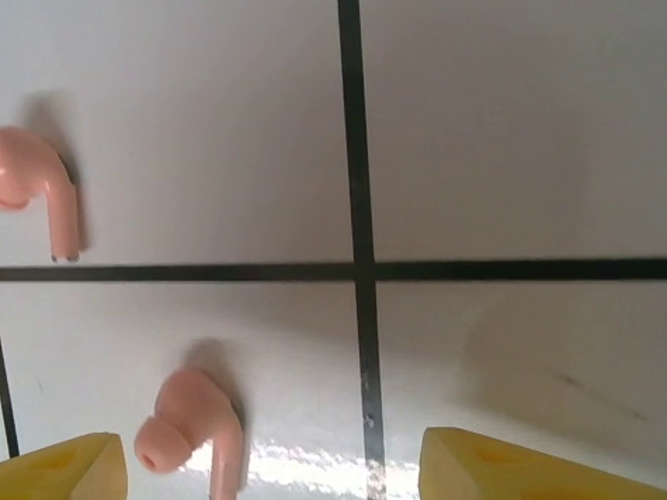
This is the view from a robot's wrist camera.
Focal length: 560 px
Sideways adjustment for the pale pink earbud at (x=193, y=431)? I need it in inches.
0.6 inches to the left

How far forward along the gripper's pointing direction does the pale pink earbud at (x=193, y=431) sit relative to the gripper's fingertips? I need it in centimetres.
2.1 centimetres

